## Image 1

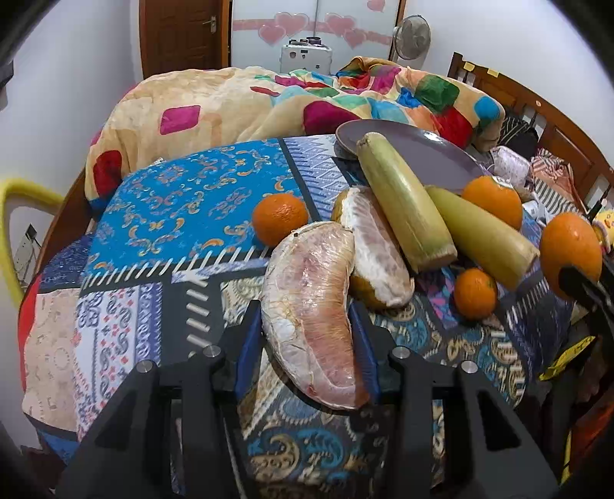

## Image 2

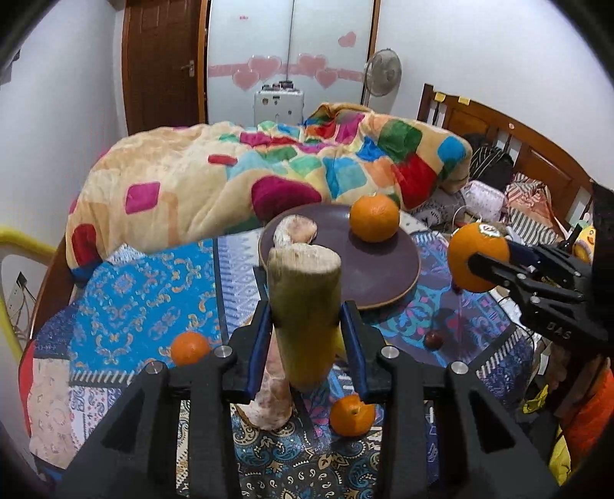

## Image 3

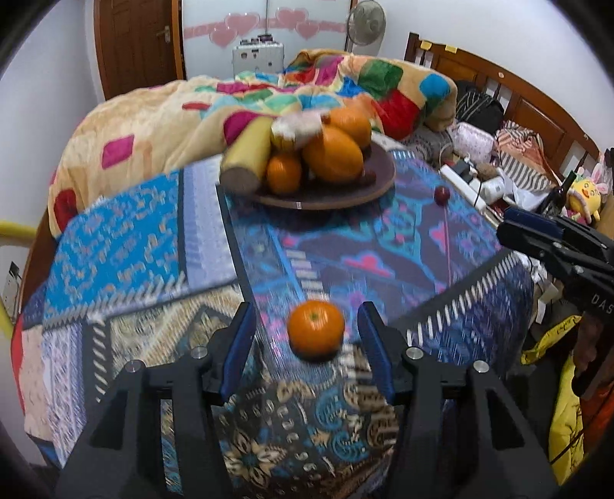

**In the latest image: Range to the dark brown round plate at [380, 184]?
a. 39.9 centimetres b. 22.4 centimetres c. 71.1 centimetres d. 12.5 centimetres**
b

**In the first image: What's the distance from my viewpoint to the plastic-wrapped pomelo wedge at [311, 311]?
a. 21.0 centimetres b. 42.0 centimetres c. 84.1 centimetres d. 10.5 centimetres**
d

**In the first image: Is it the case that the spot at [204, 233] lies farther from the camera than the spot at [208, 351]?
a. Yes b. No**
a

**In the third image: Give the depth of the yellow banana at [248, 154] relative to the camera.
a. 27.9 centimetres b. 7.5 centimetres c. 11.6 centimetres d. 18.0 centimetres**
d

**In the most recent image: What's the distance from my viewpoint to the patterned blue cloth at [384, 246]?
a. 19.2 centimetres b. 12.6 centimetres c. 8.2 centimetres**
a

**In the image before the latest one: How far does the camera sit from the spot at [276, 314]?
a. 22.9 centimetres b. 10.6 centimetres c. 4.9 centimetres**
b

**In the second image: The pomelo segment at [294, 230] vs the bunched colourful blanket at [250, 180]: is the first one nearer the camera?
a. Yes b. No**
a

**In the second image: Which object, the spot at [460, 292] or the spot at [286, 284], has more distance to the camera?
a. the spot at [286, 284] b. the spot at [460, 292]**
b

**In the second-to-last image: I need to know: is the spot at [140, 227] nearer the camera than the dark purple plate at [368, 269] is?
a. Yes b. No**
b

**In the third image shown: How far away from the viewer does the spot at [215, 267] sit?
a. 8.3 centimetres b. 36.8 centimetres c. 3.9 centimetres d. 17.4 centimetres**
d

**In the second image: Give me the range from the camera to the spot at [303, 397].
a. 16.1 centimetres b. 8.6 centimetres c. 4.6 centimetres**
a

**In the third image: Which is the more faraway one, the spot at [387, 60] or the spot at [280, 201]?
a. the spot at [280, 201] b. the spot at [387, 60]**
b

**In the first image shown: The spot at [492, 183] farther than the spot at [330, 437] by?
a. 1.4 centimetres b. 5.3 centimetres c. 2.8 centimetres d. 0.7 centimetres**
b

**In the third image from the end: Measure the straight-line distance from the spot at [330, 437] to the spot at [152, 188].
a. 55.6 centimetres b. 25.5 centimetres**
b

